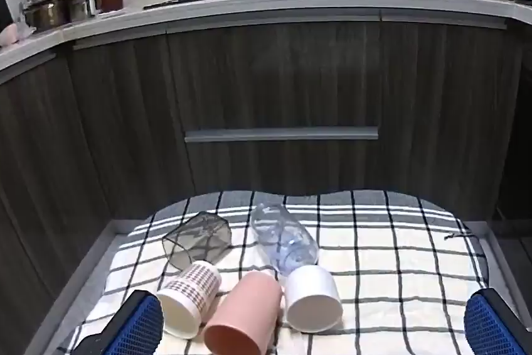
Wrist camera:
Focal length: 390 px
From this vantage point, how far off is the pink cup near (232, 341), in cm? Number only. 43
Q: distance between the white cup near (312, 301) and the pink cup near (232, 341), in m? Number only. 0.11
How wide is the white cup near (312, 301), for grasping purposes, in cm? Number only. 6
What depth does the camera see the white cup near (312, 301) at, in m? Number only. 0.44
